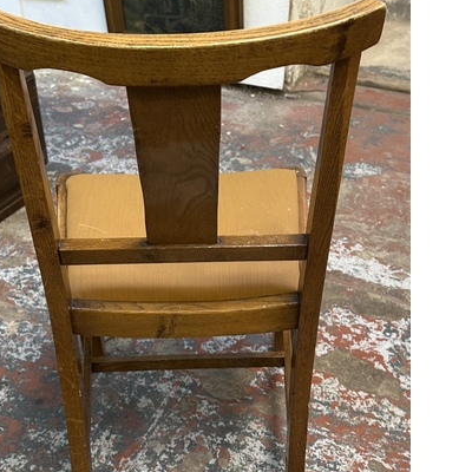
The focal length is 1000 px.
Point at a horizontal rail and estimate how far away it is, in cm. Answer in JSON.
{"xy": [184, 250], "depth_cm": 137.9}
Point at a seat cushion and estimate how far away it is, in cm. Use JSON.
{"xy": [183, 280], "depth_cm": 148.7}
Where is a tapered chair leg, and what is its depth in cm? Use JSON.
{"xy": [76, 434], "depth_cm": 158.8}
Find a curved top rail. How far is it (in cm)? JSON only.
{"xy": [176, 47], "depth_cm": 117.7}
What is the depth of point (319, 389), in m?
1.938
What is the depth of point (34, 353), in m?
2.056
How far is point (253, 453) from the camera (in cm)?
180.9
